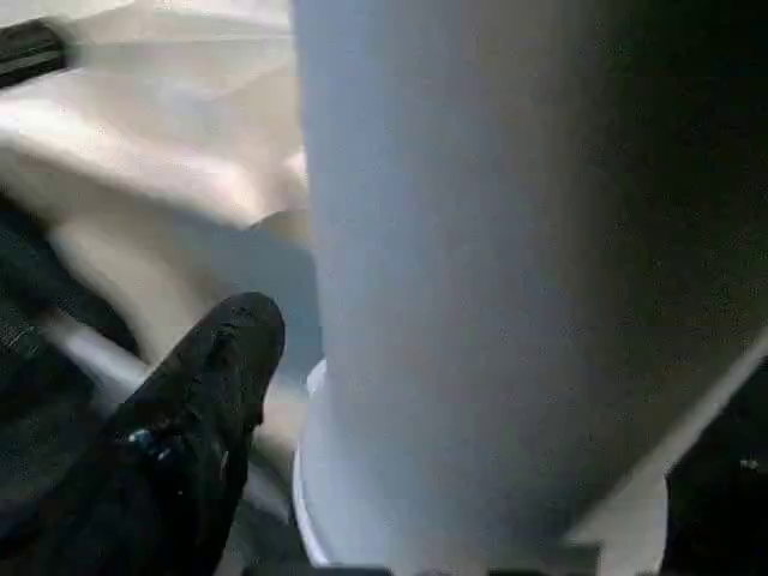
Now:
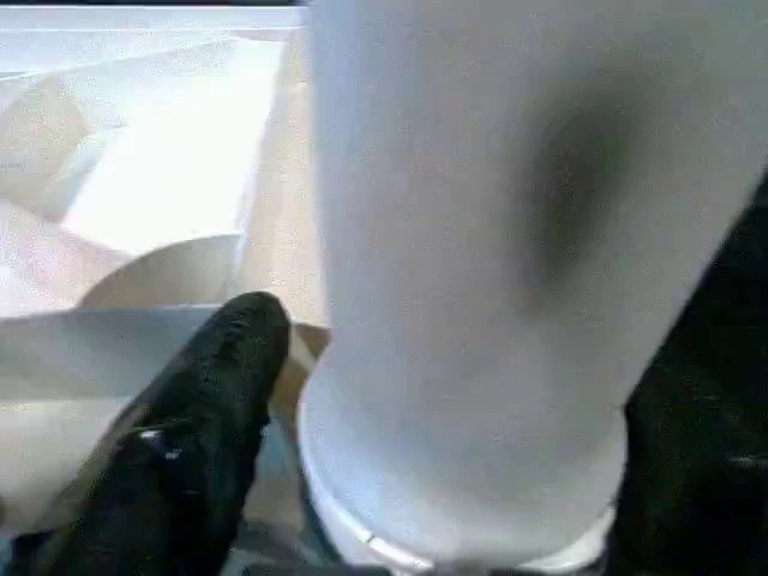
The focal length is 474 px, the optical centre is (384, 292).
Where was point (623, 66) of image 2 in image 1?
out of view
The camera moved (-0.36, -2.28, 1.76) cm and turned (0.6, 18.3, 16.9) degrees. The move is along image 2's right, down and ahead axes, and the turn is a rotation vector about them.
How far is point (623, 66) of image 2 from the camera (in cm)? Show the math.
In image 1: out of view, so can't triangulate
Depth by eye: about 3.5 cm
